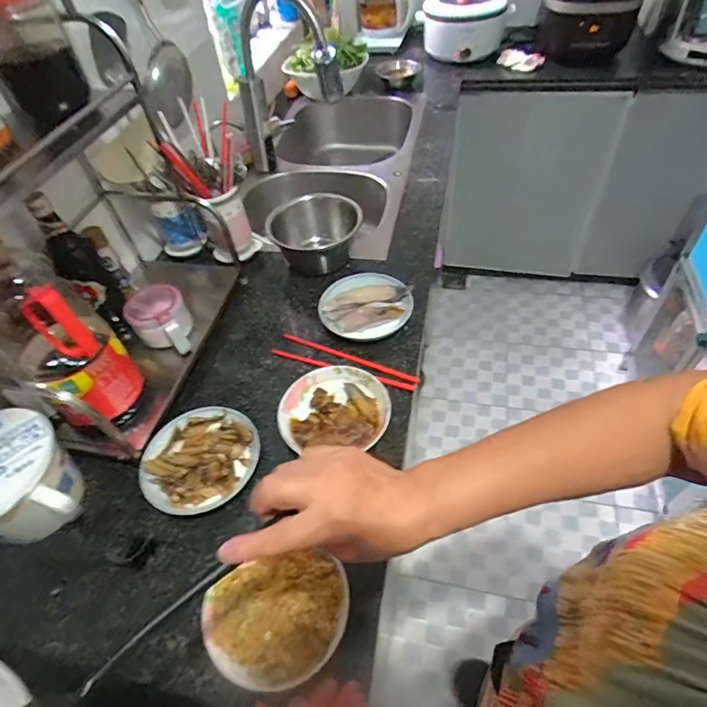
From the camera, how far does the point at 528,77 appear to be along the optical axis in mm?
1439

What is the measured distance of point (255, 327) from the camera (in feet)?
2.64

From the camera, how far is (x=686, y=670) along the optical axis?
0.22 m

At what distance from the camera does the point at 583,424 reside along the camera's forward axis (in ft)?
1.20

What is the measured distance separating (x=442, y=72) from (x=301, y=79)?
438 mm

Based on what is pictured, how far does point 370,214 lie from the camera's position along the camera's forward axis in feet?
3.66

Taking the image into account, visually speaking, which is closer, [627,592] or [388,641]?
[627,592]

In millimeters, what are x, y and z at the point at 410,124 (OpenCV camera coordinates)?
(162, -648, 1302)

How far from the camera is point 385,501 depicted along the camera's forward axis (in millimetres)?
335

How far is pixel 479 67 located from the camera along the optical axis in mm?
1371

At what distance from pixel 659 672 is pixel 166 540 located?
0.52 m

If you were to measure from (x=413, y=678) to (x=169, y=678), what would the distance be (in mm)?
878

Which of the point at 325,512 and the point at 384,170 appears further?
the point at 384,170

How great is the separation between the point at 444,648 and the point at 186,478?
944 millimetres

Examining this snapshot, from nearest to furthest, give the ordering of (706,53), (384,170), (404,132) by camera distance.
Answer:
(384,170) → (404,132) → (706,53)

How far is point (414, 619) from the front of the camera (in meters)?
1.22

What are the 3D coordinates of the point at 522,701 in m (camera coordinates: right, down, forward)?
(0.117, 0.241, 0.319)

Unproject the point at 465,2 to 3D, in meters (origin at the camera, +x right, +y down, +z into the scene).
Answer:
(0.319, -0.993, 1.306)

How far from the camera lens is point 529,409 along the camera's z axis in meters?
1.58

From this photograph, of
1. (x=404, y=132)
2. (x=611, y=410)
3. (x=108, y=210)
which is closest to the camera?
(x=611, y=410)

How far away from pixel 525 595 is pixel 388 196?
1088 mm

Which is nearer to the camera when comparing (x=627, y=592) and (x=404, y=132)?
(x=627, y=592)

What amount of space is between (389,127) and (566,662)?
4.378 ft
